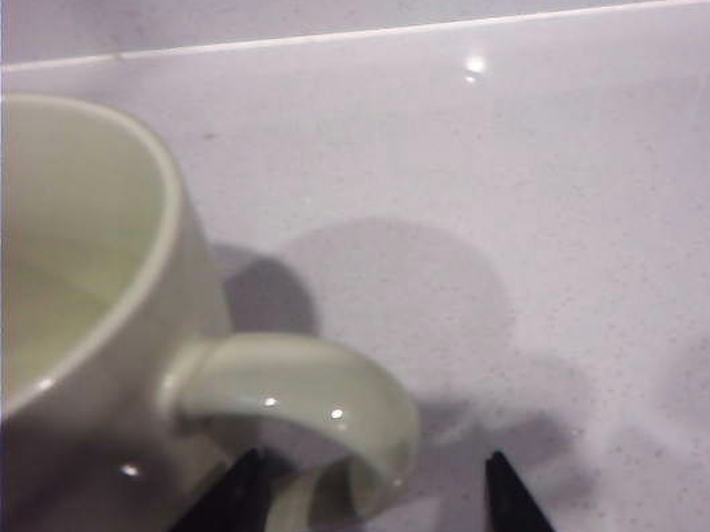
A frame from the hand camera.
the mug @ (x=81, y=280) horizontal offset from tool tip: 8.0 centimeters left
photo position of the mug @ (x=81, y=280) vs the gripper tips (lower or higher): higher
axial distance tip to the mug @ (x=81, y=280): 5.9 centimeters
